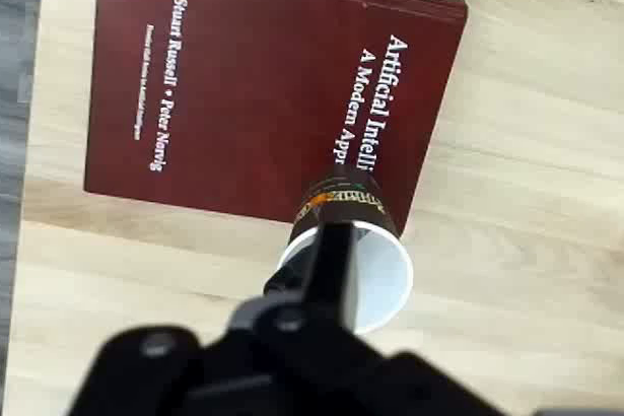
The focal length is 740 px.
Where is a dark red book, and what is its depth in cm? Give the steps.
Position in the image: (277, 54)
Edge pixels: (94, 50), (432, 130)
Span in pixels = sqrt((432 - 94)^2 + (130 - 50)^2) = 347 px
Real span ≈ 23.9 cm
Depth = focal length * real span / span in pixels = 740 * 23.9 / 347 = 51.0 cm
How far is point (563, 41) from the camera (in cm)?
57.3
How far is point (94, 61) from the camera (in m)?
0.502
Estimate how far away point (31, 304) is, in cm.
63.4
